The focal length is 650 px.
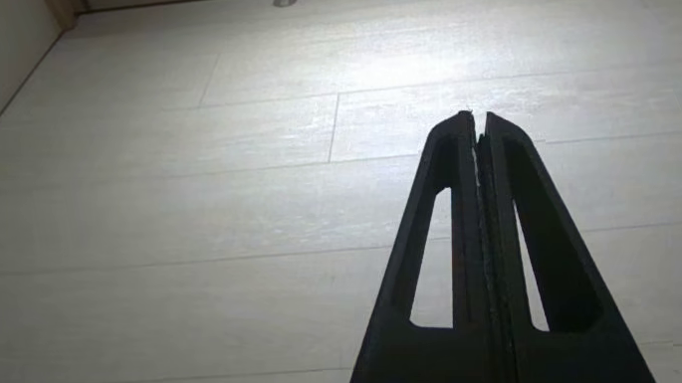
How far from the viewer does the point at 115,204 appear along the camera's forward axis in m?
1.178

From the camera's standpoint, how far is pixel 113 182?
1223 mm

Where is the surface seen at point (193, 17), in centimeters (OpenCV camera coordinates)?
(-34.8, -42.2, 159.1)

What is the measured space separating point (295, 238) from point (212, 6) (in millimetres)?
819

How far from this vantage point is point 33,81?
1.524 metres

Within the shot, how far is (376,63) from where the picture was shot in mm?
1316

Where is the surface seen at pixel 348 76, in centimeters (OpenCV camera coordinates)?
(2.0, -23.5, 130.7)

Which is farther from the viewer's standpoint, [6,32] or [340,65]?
[6,32]

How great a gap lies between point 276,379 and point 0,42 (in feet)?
3.426

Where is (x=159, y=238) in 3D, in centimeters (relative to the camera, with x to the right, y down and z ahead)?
(-28.8, 7.3, 109.7)

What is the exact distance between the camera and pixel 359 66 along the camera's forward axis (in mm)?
1322

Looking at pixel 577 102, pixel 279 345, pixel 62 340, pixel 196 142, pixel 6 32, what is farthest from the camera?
pixel 6 32

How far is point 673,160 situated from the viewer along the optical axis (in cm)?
97.5

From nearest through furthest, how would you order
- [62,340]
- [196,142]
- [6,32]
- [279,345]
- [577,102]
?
[279,345]
[62,340]
[577,102]
[196,142]
[6,32]

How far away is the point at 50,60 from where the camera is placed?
1575 mm

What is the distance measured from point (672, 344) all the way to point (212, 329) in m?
0.616

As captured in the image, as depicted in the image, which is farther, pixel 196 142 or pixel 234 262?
pixel 196 142

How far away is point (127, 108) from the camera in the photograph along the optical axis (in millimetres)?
1376

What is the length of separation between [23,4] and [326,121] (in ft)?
2.657

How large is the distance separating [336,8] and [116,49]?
1.691 feet

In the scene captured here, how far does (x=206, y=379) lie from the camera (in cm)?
89.6

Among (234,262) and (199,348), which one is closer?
(199,348)

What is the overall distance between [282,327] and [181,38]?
0.862 m
